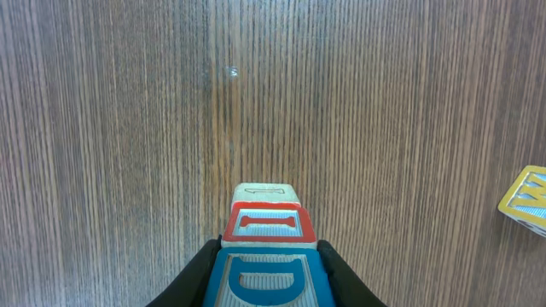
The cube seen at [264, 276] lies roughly 2 cm from the fingertips.
